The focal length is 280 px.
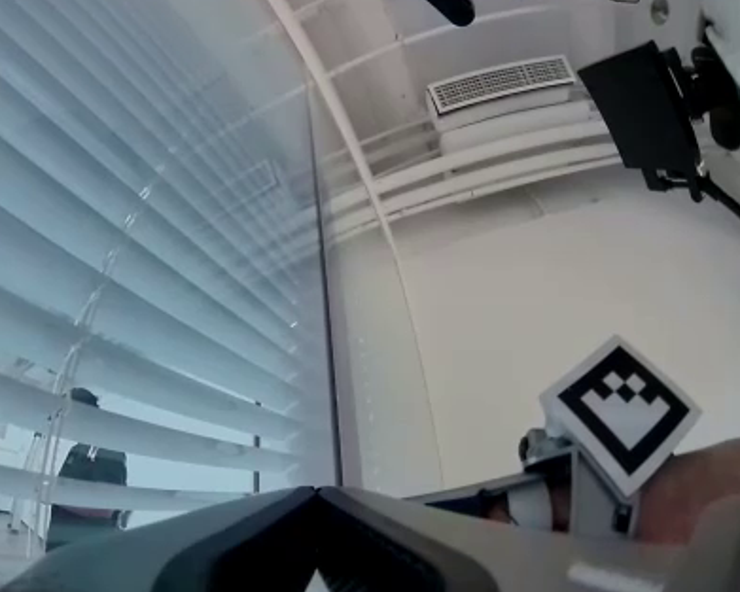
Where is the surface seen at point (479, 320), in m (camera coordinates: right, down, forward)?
(0.663, 0.138, 1.727)

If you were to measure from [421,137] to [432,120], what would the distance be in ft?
0.884

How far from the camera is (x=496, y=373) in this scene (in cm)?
152.7

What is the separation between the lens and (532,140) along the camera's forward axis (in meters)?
1.711

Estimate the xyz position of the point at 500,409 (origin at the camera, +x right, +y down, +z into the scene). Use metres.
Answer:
(0.702, 0.569, 1.413)

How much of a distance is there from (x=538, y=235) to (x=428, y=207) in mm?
808

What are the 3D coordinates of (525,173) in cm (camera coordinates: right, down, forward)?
(106.1, -83.5, 185.9)

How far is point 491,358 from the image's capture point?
62.27 inches

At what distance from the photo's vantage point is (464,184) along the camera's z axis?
185.5 centimetres

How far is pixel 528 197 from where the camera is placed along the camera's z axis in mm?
2206

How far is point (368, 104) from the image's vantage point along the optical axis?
2007mm

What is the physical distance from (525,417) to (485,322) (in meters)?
0.581

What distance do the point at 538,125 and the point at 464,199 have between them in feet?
2.312

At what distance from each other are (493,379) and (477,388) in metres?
0.100

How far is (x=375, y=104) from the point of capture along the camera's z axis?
6.599 ft

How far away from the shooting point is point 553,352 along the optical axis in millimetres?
1513

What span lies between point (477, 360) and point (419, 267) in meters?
0.773

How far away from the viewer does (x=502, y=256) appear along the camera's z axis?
1946 millimetres
